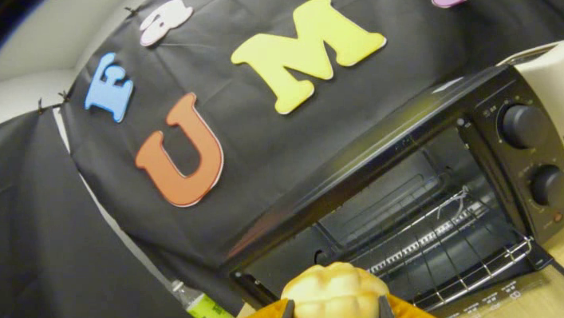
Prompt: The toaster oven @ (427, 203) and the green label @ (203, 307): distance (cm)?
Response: 45.3

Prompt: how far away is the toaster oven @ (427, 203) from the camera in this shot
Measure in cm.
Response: 33.0

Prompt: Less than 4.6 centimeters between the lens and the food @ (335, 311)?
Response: no

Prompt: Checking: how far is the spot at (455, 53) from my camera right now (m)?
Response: 0.493

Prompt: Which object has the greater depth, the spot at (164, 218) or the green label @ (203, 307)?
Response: spot at (164, 218)

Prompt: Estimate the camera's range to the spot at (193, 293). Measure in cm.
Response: 42.2

